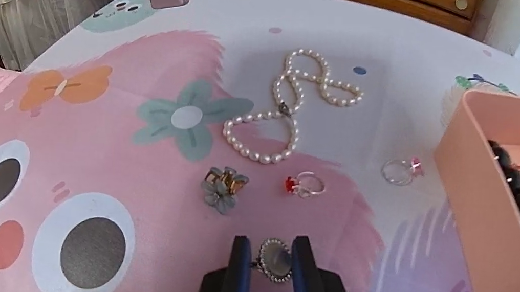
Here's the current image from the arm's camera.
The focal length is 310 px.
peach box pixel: <463, 130>
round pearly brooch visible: true
